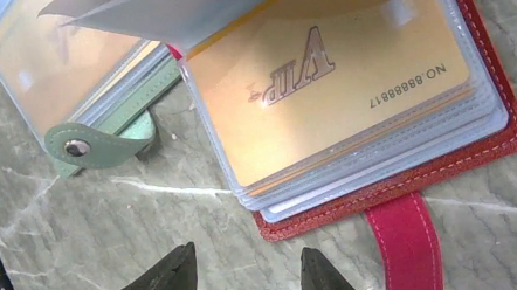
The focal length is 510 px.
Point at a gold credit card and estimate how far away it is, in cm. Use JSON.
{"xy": [340, 57], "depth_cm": 16.1}
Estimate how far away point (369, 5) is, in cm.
15.4
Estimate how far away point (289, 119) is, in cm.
17.2
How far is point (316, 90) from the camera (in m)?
0.17
